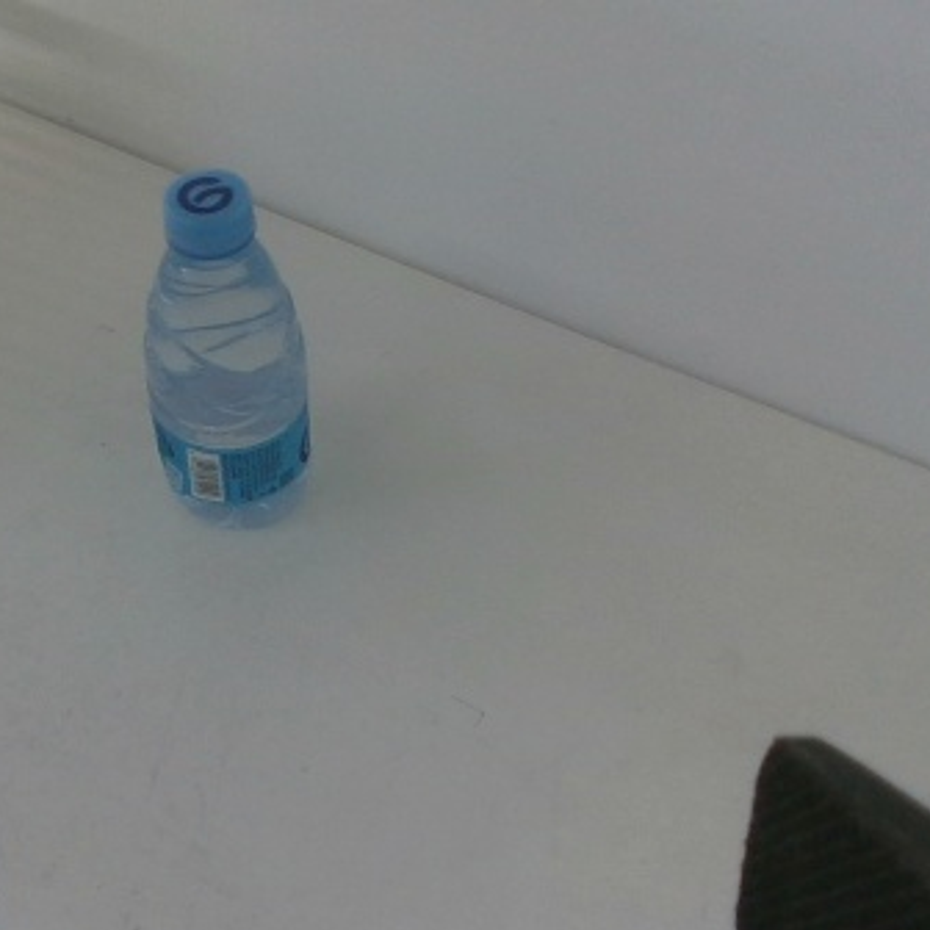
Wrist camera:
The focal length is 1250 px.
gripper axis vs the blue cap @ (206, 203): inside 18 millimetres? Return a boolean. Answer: False
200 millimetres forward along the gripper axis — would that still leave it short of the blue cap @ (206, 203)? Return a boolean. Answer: True
